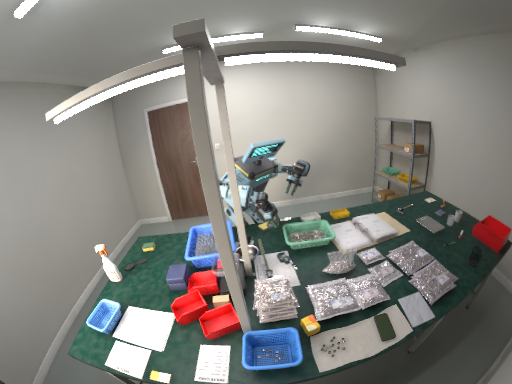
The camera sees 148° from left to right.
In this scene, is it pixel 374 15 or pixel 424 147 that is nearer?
pixel 374 15

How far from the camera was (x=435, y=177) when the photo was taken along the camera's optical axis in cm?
198.9

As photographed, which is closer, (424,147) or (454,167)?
(454,167)

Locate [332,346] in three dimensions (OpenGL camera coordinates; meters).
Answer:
(0.288, -0.581, -0.549)

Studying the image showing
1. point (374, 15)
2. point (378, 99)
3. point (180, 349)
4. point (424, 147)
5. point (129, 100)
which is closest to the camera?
point (180, 349)

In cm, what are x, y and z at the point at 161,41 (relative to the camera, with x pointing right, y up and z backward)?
(-100.6, 160.2, -151.8)

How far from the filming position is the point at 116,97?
257.3 cm

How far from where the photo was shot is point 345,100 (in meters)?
2.951

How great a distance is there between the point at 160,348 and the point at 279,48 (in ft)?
3.863

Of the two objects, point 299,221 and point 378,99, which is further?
point 378,99

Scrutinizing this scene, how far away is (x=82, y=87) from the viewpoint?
178.7 centimetres

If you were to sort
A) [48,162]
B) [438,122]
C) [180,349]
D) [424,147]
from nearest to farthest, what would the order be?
[180,349]
[48,162]
[438,122]
[424,147]

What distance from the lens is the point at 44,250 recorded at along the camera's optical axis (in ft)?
3.719

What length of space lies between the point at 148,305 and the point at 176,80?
3.058 meters

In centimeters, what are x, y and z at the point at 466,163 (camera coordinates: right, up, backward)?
(253.6, 34.3, -140.3)

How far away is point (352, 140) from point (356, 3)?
247.3 cm

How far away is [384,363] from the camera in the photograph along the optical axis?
819 mm

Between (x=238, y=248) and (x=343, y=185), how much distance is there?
2953mm

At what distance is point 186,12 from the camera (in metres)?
1.103

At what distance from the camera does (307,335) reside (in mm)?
616

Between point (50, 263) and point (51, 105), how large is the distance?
178.5 cm

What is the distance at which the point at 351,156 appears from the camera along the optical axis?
331.4 cm

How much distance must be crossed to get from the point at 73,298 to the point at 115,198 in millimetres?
1759
